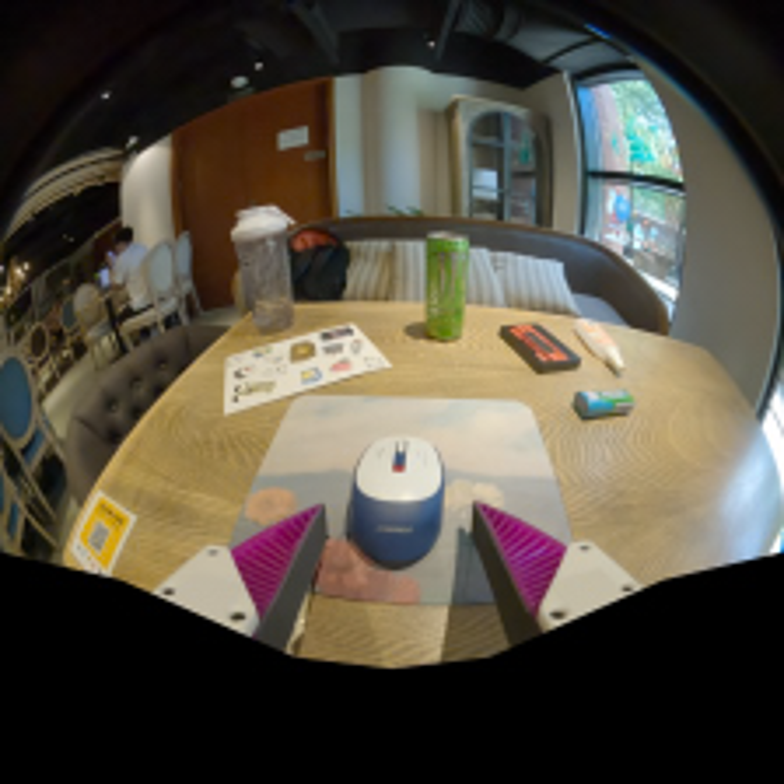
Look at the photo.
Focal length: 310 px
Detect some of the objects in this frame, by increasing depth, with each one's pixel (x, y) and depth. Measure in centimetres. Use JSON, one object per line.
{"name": "blue and white computer mouse", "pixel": [397, 491], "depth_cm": 19.3}
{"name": "mouse pad", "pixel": [495, 449], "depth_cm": 26.9}
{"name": "battery", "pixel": [610, 400], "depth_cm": 28.9}
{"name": "green can", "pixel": [446, 253], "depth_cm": 37.1}
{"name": "clear plastic bottle", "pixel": [260, 236], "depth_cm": 39.0}
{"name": "sticker sheet", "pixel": [271, 372], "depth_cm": 39.3}
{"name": "black and red box", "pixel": [540, 348], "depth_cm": 39.6}
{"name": "striped cushion", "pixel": [481, 285], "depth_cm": 111.8}
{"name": "striped cushion", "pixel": [526, 281], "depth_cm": 112.1}
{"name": "striped cushion", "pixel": [407, 257], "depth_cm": 120.6}
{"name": "black backpack", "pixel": [320, 264], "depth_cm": 125.8}
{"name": "striped cushion", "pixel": [369, 260], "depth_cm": 130.4}
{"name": "white chair", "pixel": [159, 267], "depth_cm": 180.3}
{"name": "white chair", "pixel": [183, 250], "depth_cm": 229.2}

